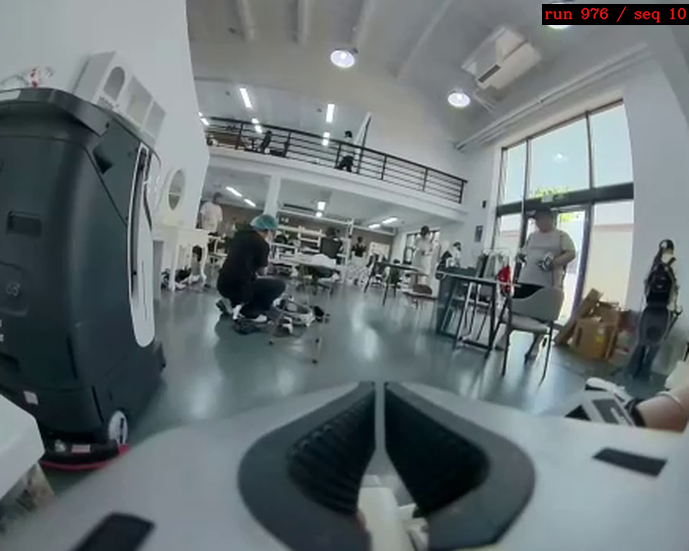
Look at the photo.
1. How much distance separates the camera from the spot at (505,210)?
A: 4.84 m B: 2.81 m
A
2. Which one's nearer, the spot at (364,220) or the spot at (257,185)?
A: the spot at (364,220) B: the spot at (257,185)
B
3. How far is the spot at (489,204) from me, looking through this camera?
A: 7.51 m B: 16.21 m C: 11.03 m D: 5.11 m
D
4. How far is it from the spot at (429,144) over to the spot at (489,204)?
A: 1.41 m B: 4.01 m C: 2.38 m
C
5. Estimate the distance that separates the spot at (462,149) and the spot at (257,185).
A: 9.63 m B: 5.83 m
B
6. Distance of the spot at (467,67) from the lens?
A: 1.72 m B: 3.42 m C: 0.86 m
B
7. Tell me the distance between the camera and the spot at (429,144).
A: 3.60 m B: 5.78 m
B
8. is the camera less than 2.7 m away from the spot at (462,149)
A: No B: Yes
A
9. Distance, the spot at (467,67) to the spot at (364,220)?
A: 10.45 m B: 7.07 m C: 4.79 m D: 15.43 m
C
